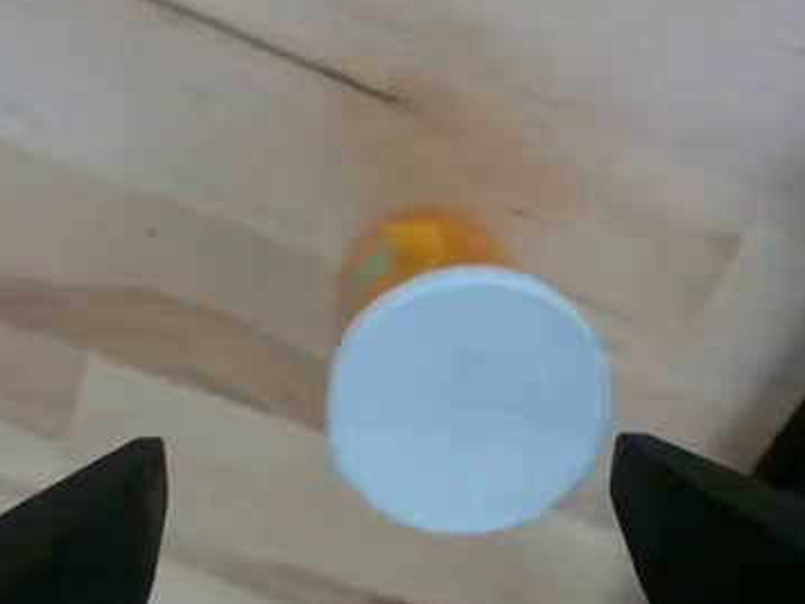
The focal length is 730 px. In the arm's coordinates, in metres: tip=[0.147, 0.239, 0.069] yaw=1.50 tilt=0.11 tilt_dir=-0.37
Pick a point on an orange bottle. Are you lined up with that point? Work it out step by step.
Orange bottle: at (471, 392)
Where the gripper would land: (413, 477)
Offset right in the image ~ 0.008 m
Offset up in the image ~ 0.012 m
Image right, in the arm's axes = (cos(yaw), sin(yaw)) = (cos(1.50), sin(1.50)) = (0.071, 0.997)
Image up, in the arm's axes = (-sin(yaw), cos(yaw)) = (-0.997, 0.071)
Move = offset right * image right + offset up * image up = 0.008 * (0.071, 0.997) + 0.012 * (-0.997, 0.071) = (-0.011, 0.009) m
Target = tip + move = (0.147, 0.239) + (-0.011, 0.009) = (0.136, 0.248) m
Distance to move = sqrt((-0.011)**2 + 0.009**2) = 0.014 m
Lined up (within 0.02 m)? 0.014 < 0.02, so yes
